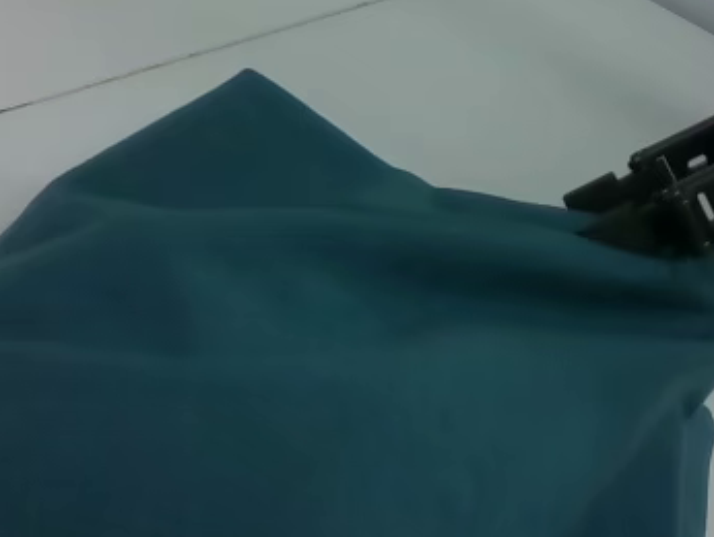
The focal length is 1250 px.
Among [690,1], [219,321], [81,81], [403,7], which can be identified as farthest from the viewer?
[690,1]

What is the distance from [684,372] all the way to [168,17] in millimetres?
266

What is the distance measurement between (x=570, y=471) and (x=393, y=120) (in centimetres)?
20.7

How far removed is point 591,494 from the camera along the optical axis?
379 mm

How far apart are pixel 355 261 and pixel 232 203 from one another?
49 mm

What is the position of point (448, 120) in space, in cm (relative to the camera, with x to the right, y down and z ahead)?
(4.1, -6.6, 55.8)

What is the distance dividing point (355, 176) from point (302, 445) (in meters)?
0.148

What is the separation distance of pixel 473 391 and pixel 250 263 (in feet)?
0.267

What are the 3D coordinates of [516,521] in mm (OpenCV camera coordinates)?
(45, 71, 359)

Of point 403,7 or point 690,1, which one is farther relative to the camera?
point 690,1

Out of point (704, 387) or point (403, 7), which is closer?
point (704, 387)

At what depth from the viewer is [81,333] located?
14.15 inches

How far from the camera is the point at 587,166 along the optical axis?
56.6 centimetres

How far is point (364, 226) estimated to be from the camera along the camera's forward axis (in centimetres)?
42.6

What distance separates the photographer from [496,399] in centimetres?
39.5

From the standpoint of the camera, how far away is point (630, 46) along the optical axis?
0.704 metres

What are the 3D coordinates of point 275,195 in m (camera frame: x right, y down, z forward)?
(-0.029, -0.026, 0.446)

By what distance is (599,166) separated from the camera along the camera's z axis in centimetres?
57.0

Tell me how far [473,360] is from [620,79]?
30.2cm

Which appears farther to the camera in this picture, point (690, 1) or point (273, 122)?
point (690, 1)

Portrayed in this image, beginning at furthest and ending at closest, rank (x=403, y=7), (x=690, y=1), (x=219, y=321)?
1. (x=690, y=1)
2. (x=403, y=7)
3. (x=219, y=321)

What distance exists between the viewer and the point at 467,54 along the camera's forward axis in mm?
620

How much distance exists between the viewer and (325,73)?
0.554 meters
